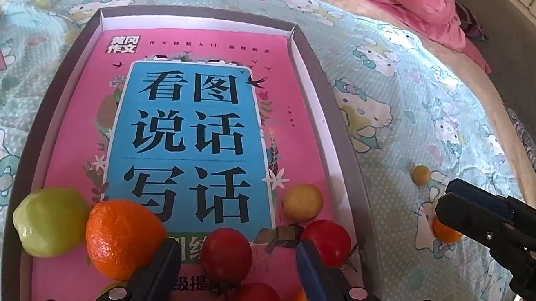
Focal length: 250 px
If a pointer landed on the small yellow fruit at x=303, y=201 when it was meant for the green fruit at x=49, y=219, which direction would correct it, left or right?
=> left
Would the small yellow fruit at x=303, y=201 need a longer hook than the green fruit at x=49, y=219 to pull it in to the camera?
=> yes
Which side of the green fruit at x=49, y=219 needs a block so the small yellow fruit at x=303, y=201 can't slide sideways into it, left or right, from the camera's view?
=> right
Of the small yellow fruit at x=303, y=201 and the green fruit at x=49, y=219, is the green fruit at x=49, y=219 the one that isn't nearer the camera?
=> no
